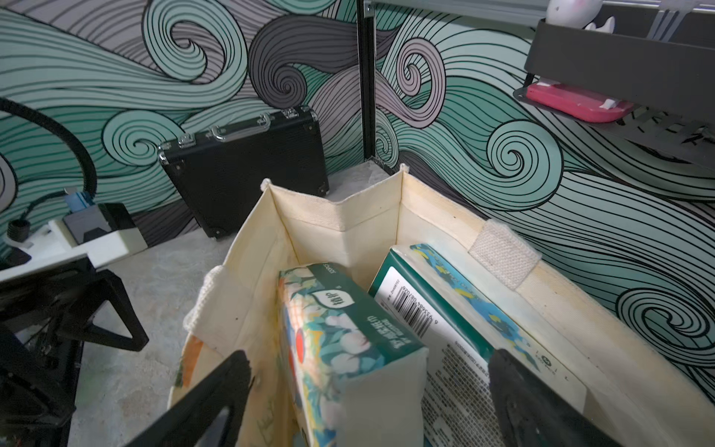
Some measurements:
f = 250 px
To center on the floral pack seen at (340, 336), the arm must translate left.
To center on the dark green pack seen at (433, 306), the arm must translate right.
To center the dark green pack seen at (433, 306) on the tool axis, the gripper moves 4.6 centimeters right and 3.8 centimeters down.
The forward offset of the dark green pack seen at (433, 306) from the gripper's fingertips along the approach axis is 6.8 centimeters.
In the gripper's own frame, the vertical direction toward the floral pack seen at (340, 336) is down.
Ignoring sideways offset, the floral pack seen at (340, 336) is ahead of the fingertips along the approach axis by 3.8 centimeters.
